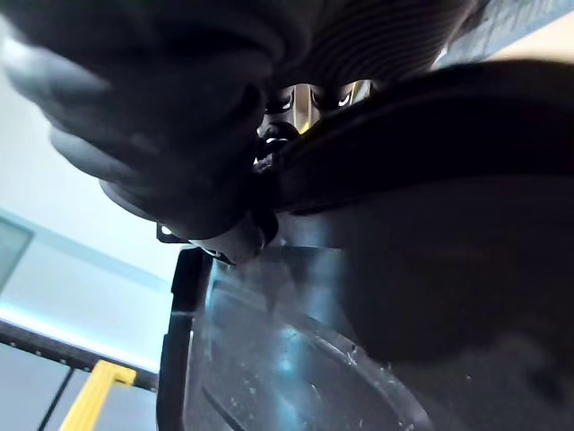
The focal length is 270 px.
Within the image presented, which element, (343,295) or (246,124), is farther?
(343,295)

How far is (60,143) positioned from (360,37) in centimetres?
5.8

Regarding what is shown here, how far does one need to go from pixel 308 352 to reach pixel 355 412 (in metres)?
0.022

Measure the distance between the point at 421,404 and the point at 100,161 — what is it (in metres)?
0.098

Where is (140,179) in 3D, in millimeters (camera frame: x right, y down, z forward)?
(-29, -10, 56)

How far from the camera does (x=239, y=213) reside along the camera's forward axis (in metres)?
0.087

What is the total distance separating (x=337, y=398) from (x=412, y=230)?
0.194 feet

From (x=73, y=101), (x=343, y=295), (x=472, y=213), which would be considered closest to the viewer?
(x=73, y=101)

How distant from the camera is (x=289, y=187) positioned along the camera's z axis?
84 mm

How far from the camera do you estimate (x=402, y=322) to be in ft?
0.253

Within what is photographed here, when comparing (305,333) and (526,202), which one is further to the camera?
(305,333)

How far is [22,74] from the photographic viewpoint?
0.036 meters

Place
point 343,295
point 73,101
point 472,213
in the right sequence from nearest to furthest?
point 73,101
point 472,213
point 343,295

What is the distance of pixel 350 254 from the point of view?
8.4cm

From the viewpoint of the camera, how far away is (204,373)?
4.83 inches

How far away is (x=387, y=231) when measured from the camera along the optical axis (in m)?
0.076

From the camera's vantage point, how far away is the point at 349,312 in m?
0.086

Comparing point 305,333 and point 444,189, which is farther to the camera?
point 305,333

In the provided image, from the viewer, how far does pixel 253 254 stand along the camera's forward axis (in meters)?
0.106

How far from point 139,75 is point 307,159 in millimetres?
48

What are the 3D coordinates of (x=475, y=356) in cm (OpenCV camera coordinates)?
(4.7, 3.2, 6.6)

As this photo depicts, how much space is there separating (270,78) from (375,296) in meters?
0.066

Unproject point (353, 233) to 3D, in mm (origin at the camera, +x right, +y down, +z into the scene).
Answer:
(22, 2, 81)
